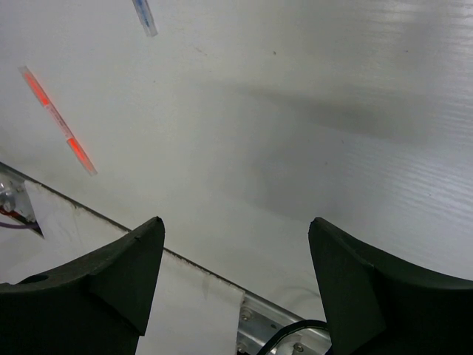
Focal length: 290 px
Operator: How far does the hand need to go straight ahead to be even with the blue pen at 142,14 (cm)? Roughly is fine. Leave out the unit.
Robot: 18
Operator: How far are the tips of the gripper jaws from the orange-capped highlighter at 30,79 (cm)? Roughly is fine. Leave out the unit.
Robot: 36
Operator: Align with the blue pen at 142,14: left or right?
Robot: left
